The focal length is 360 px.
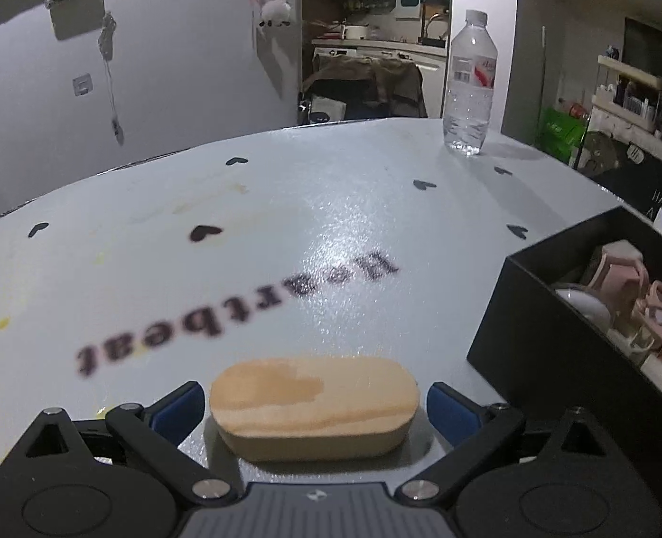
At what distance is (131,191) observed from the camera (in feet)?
1.157

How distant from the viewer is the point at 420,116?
3.844 ft

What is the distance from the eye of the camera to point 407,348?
18.8cm

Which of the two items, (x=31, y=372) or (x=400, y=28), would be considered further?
(x=400, y=28)

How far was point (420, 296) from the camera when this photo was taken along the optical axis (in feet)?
0.731

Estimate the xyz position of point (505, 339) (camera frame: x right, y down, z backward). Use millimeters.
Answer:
(84, 32, -152)

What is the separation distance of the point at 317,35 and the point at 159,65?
2446mm

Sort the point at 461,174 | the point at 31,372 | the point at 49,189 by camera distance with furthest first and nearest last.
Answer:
the point at 49,189, the point at 461,174, the point at 31,372

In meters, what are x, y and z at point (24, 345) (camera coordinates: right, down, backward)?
(-0.207, 0.046, -0.169)

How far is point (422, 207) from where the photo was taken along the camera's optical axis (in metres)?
0.326

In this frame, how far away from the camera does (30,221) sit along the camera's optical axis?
1.022 feet

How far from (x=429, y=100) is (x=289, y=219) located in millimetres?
1971

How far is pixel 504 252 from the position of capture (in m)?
0.271

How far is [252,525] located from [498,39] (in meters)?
1.924

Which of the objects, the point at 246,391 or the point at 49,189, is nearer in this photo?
the point at 246,391

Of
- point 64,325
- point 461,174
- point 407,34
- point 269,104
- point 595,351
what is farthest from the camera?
point 407,34

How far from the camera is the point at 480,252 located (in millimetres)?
269

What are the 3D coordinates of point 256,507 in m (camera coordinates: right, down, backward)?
(-0.013, 0.042, -0.051)

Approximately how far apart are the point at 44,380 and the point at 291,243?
0.199 metres

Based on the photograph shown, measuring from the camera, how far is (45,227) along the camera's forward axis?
0.297 m

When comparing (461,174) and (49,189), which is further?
(49,189)

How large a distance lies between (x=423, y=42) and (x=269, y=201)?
6.716ft

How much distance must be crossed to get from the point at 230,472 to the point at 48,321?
177mm
